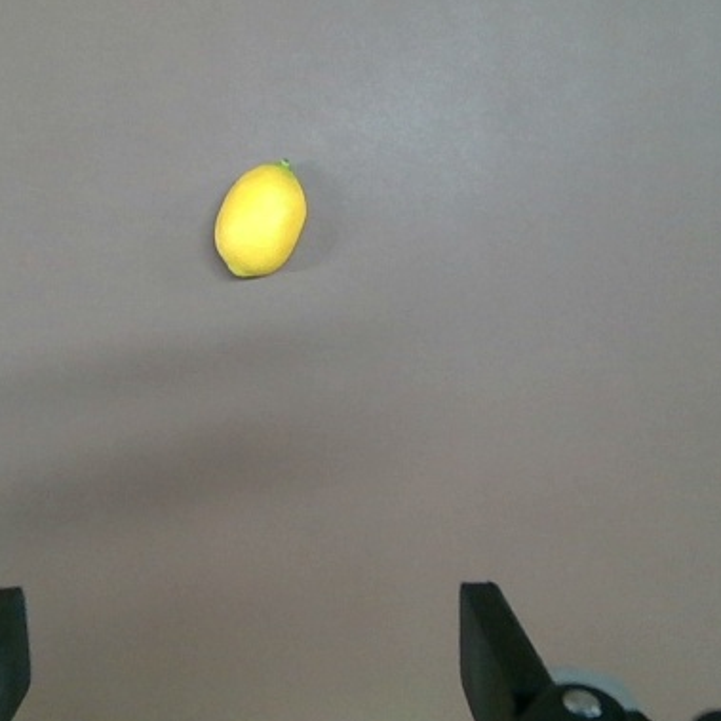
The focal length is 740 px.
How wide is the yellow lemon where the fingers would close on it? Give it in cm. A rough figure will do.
7
